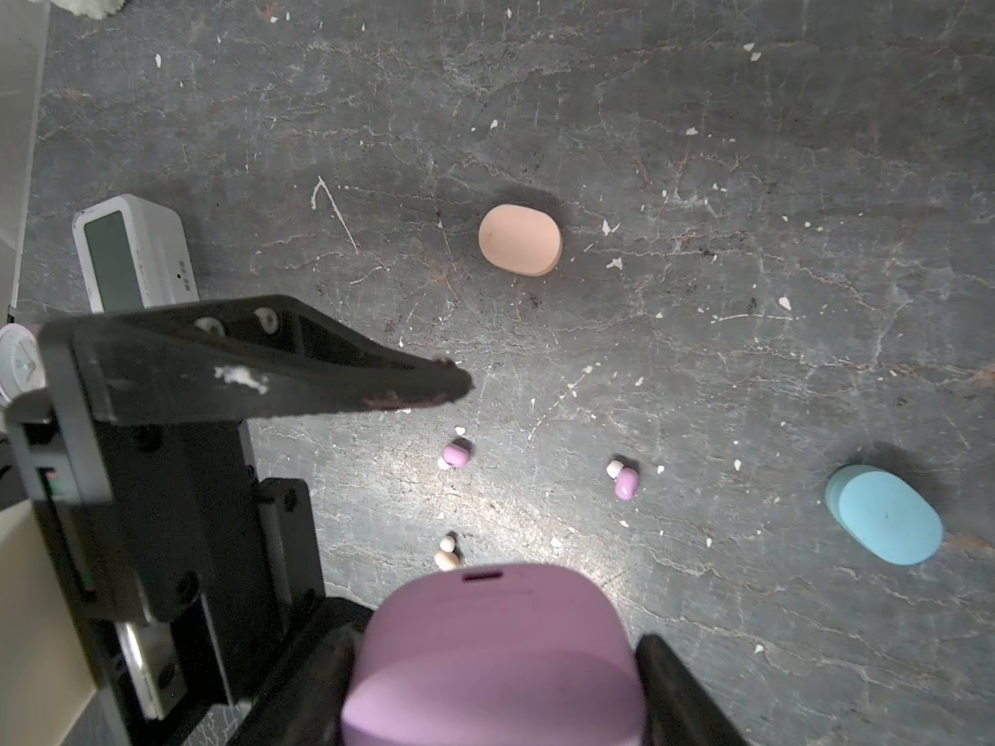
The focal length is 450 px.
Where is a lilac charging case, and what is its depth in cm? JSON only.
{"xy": [497, 699], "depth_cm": 8.0}
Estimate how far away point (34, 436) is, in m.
0.103
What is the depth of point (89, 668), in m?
0.119
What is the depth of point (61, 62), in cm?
44.4
